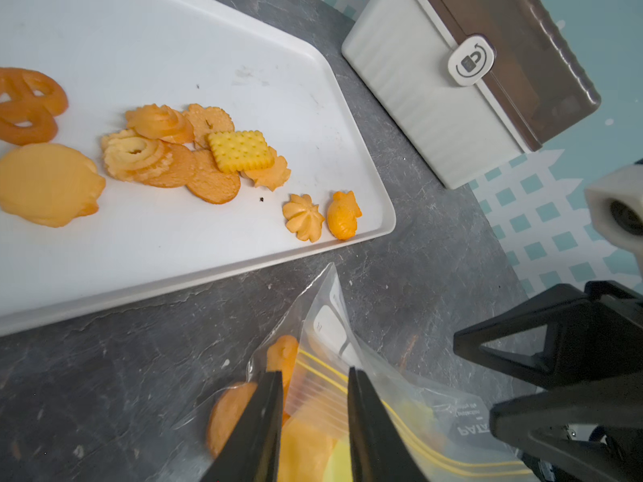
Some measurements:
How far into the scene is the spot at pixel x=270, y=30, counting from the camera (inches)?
12.5 in
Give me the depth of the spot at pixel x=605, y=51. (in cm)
46.4 cm
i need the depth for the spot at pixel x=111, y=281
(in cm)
14.2 cm
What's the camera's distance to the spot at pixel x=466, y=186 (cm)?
58.6 cm
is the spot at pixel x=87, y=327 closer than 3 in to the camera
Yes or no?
no
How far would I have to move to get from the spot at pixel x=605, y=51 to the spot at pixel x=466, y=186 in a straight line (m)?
0.284 m
